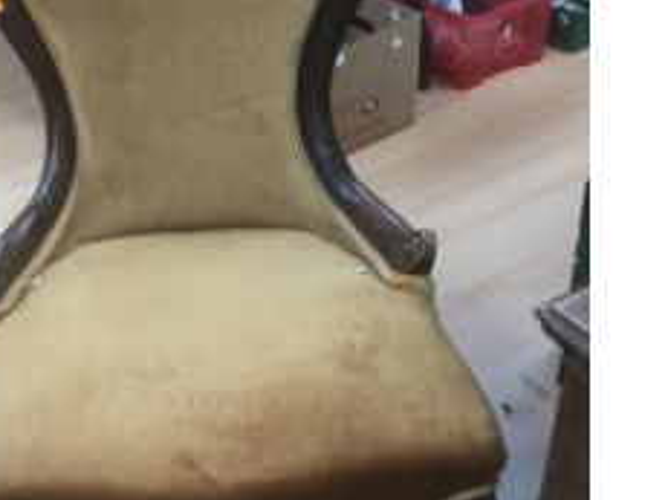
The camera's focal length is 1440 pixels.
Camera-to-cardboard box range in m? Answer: 2.32 meters
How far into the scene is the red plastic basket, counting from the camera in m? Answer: 2.58 meters
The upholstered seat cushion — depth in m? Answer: 1.41 meters
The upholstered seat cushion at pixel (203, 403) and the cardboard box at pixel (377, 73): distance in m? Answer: 1.06 meters
